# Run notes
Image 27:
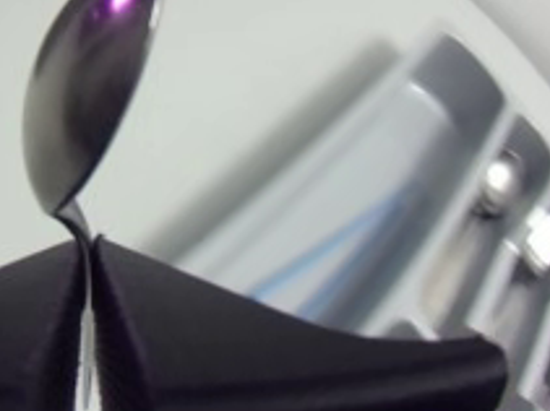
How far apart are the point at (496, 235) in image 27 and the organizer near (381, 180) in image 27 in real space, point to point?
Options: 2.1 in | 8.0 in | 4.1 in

4.1 in

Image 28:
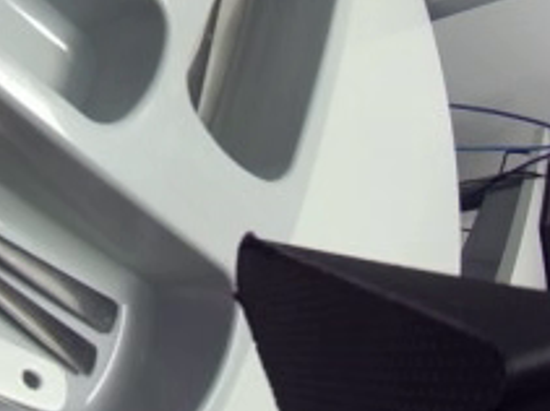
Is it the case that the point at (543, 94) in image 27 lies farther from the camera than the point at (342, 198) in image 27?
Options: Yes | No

Yes

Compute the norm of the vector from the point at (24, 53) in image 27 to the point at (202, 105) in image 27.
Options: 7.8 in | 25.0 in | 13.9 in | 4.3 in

4.3 in

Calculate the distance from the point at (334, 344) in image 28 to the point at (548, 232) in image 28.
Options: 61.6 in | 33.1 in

33.1 in

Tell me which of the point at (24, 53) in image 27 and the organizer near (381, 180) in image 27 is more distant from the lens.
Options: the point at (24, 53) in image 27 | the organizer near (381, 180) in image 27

the organizer near (381, 180) in image 27

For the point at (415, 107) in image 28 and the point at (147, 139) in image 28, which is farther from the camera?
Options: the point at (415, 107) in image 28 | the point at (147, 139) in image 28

the point at (415, 107) in image 28

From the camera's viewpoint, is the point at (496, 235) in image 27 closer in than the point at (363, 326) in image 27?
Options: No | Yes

No

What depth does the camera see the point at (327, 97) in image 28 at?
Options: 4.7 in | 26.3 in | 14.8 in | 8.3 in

8.3 in

